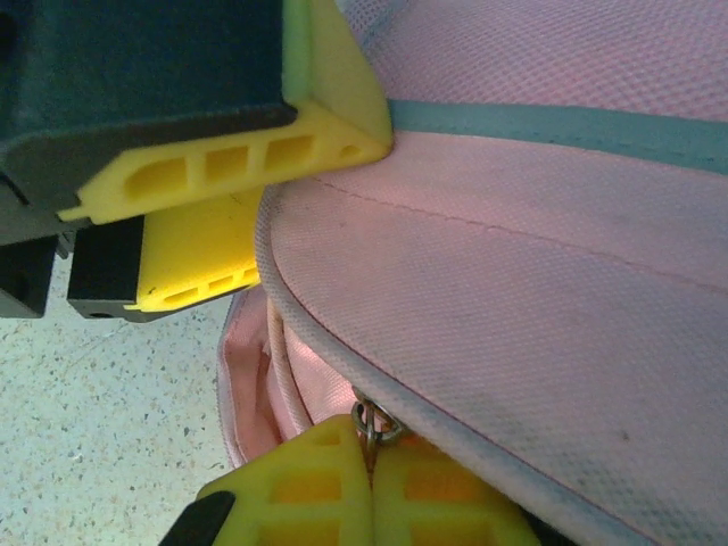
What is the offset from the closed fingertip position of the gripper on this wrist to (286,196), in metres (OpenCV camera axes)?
(-0.018, -0.052, 0.003)

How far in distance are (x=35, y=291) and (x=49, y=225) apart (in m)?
0.045

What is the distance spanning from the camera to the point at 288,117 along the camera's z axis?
65 mm

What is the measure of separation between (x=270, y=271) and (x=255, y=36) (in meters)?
0.042

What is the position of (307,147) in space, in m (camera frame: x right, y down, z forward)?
(-0.010, -0.022, 0.075)

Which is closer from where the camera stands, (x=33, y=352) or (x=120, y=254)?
(x=120, y=254)

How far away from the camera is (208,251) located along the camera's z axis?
0.402ft

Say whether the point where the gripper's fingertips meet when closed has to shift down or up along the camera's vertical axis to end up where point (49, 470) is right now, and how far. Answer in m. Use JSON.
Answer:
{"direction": "down", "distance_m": 0.072}

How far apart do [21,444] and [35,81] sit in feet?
0.938

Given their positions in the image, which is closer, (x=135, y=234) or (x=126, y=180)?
(x=126, y=180)

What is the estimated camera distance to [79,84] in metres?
0.053

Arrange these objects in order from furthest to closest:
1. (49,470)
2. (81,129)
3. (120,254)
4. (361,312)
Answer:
(49,470), (120,254), (361,312), (81,129)

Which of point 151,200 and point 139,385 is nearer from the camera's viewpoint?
point 151,200

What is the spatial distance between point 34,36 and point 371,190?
0.056 metres

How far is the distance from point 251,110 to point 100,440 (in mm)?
249

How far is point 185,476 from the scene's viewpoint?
221 mm

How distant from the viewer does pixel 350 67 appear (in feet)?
0.254

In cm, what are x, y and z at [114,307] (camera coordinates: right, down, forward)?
(-6.6, 0.8, 11.7)

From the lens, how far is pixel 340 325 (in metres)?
0.077

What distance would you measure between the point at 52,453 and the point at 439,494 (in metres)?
0.267

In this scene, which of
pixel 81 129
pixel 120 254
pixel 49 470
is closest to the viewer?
pixel 81 129

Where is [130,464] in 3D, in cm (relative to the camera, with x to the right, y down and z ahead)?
(-12.4, 9.8, 23.1)

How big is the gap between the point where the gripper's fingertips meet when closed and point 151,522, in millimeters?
185

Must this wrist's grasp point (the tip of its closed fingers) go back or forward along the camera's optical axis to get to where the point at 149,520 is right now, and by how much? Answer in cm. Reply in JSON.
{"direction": "forward", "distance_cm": 12.5}

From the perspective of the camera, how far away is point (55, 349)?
27.1 cm

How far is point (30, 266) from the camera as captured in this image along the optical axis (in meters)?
0.094

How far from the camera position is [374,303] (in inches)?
3.06
